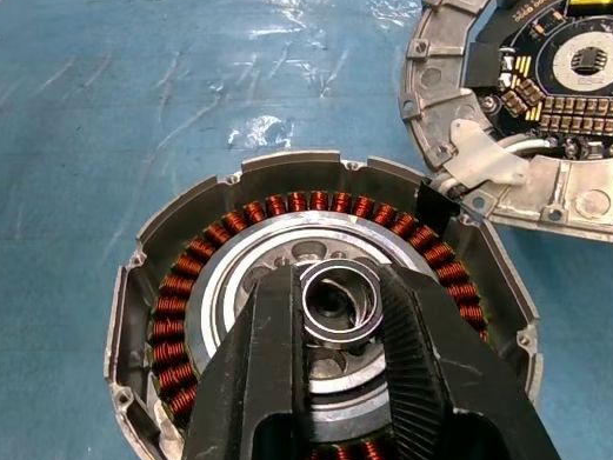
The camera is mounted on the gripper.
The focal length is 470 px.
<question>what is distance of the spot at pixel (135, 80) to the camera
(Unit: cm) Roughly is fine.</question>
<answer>Close to 23 cm.</answer>
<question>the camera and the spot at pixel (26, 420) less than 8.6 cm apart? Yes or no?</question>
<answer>No</answer>
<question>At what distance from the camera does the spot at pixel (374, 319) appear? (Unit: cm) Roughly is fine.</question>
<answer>Estimated at 9 cm.</answer>
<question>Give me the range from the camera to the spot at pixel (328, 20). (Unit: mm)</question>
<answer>The camera is 268 mm from the spot at pixel (328, 20).</answer>
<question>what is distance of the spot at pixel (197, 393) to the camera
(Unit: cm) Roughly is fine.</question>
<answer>It's roughly 6 cm from the lens.</answer>
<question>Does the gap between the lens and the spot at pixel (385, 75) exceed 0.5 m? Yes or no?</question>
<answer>No</answer>
